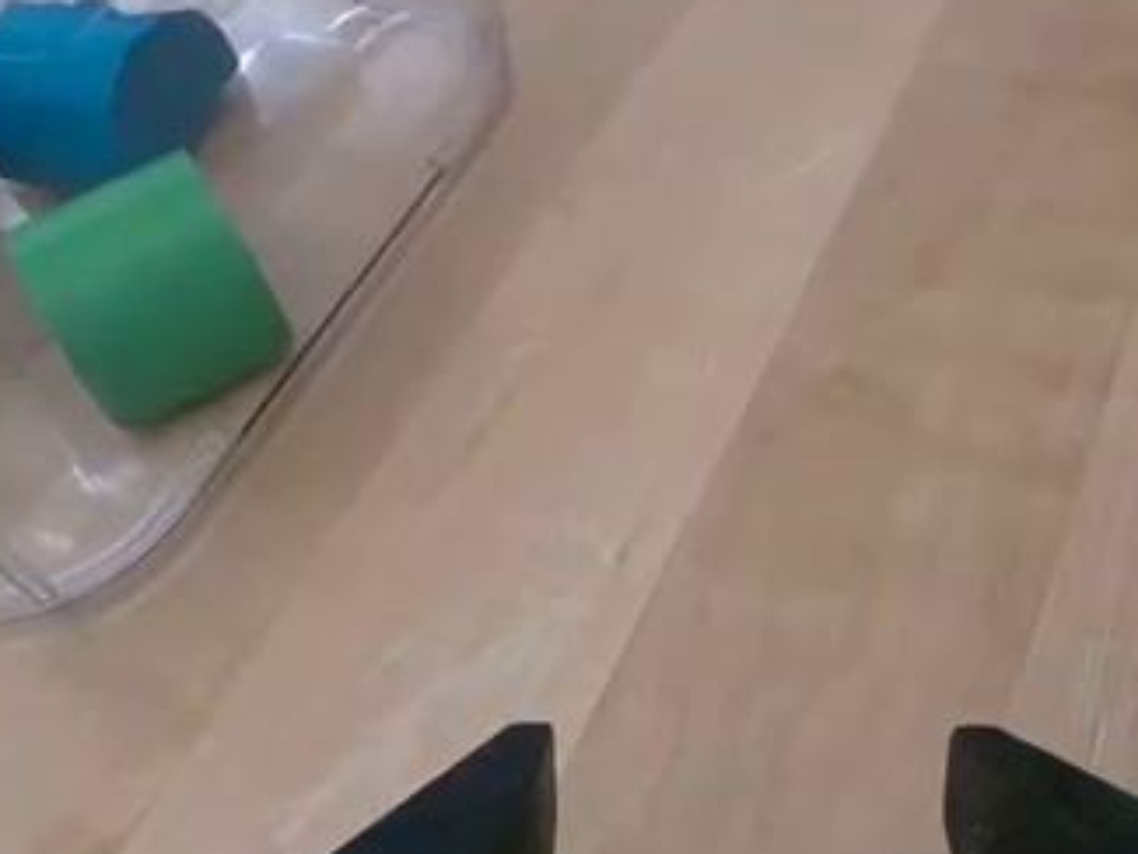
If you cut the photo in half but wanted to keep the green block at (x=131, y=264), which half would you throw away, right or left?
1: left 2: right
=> 2
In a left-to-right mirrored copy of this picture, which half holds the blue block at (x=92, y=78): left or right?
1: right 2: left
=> 1
